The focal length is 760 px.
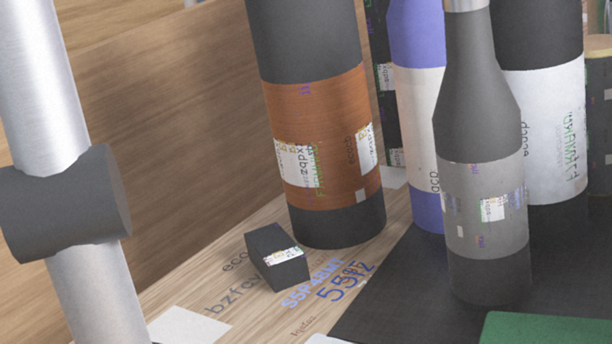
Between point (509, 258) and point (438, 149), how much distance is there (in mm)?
93

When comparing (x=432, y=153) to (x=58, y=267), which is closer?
(x=58, y=267)

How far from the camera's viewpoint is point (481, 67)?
49.2 centimetres

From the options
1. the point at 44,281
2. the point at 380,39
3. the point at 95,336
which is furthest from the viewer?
the point at 44,281

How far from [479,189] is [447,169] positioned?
0.084 feet

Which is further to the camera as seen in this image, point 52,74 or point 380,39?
point 380,39

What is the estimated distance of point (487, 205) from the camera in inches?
20.38

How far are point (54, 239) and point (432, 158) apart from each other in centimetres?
32.1

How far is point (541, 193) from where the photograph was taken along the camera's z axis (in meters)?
0.588

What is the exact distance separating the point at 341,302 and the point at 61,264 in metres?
0.233

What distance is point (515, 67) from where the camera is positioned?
551 millimetres

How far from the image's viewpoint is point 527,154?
0.577 m

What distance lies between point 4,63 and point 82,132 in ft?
0.183

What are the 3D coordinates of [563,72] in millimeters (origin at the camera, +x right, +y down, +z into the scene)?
(186, -72, 550)

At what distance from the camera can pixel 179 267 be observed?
68.7 cm

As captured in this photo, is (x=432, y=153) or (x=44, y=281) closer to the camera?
(x=432, y=153)

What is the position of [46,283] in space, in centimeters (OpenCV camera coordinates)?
(-30.3, 13.0, 88.7)

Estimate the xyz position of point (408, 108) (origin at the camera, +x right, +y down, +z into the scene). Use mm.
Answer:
(84, -52, 622)

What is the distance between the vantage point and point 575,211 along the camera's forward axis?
60.0 cm

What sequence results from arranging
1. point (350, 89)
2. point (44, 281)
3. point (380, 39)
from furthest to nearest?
point (44, 281), point (380, 39), point (350, 89)

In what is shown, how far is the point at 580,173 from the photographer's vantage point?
0.592 metres

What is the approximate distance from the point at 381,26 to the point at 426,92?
0.157 metres

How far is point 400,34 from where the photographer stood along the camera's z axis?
59.4 centimetres
